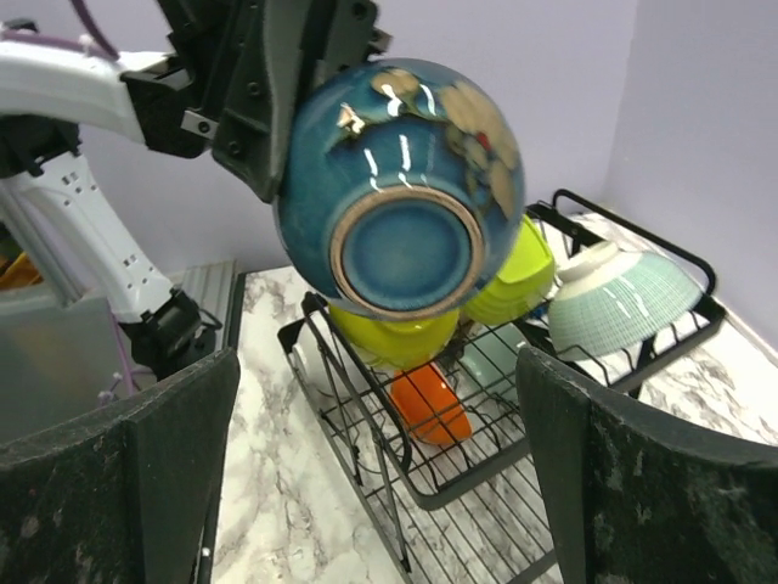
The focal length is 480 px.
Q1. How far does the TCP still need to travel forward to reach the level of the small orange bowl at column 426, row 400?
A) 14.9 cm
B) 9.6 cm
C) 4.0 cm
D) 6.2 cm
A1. A) 14.9 cm

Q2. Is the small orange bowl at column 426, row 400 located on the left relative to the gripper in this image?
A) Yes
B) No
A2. B) No

